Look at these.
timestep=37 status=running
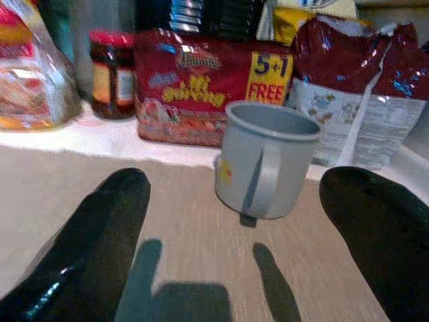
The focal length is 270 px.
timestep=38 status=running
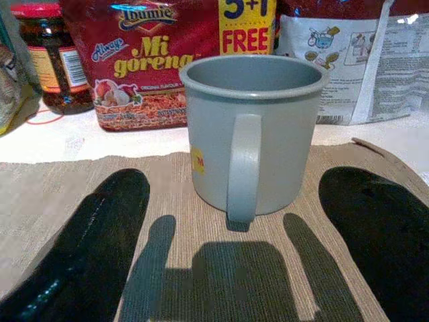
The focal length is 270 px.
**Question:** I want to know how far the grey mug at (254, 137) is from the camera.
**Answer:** 11.7 cm

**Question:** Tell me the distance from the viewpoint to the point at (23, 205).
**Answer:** 17.7 cm

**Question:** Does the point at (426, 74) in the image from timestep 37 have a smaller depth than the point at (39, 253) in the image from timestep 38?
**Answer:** no

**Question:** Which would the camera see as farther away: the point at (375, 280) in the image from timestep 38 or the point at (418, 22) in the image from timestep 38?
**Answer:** the point at (418, 22) in the image from timestep 38

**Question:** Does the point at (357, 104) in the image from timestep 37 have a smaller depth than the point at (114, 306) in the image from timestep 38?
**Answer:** no

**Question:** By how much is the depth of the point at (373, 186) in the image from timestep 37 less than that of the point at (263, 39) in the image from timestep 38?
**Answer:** 15.7 cm

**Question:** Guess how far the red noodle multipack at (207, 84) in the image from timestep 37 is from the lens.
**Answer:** 30.1 cm

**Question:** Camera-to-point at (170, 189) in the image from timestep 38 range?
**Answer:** 18.8 cm

